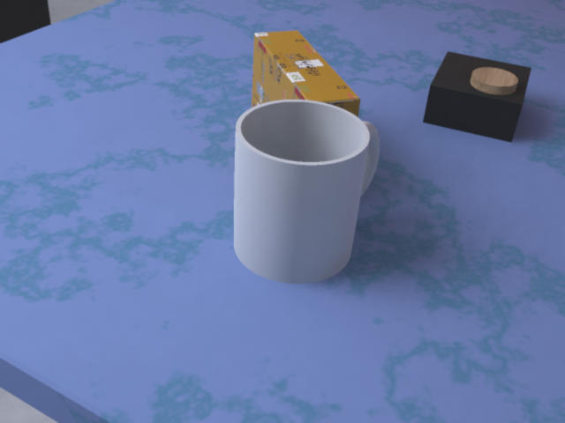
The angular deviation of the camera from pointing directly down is 55°.
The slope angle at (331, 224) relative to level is 90°.
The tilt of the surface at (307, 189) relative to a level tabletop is 90°.
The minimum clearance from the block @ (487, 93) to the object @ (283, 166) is 14.2 cm.
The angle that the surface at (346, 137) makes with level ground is 90°.
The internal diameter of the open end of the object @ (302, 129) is 6.8 cm.
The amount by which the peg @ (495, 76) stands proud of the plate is 0.7 cm.
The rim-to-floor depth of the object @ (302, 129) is 7.2 cm.
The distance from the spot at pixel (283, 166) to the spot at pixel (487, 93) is 25.6 cm.
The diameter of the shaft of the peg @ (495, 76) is 3.6 cm.
